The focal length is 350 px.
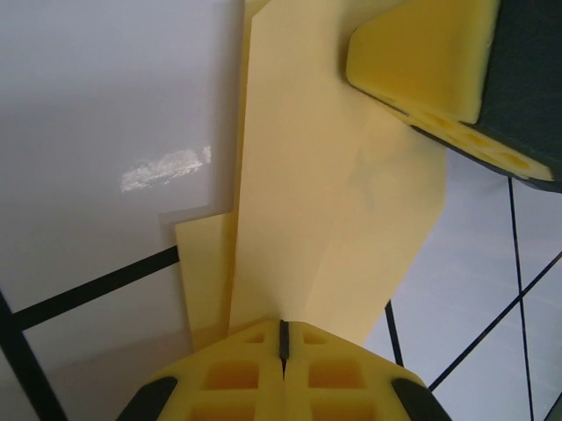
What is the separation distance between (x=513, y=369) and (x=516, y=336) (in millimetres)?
19

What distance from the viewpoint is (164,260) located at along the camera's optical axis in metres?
0.082

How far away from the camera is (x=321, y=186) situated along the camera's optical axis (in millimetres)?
102

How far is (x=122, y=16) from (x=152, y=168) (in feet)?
0.107

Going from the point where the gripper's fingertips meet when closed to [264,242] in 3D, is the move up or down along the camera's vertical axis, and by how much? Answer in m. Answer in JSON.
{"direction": "up", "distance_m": 0.026}

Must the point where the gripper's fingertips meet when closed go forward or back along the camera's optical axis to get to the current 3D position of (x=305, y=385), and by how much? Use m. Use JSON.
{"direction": "back", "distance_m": 0.032}

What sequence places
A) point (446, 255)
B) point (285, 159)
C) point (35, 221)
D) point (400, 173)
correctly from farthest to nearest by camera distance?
point (446, 255), point (400, 173), point (285, 159), point (35, 221)

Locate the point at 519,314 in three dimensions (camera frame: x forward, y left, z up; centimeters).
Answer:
(19.0, -13.3, -5.6)

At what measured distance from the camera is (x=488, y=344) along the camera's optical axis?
17.3cm

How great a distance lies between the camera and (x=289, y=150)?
9.4 centimetres

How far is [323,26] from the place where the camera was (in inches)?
3.82

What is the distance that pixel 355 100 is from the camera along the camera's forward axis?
0.107 m

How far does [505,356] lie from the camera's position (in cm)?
18.4

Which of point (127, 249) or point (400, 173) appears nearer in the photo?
point (127, 249)

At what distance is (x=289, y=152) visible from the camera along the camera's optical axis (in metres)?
0.094

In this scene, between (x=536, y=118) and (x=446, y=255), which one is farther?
(x=446, y=255)

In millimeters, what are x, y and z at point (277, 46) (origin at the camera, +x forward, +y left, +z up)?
(90, 1, 43)

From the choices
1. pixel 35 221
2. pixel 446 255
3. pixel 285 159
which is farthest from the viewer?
pixel 446 255

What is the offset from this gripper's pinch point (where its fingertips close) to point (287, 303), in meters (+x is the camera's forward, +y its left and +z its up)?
(0.005, -0.001, 0.008)

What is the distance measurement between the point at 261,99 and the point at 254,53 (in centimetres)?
1.1

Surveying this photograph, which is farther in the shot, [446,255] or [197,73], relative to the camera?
[446,255]

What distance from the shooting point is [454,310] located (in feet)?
0.503

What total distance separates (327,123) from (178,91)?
4.3cm

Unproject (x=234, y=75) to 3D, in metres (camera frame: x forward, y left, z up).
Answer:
(0.088, 0.012, 0.035)

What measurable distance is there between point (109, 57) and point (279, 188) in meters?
0.049

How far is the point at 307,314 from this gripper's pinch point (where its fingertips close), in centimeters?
1.2
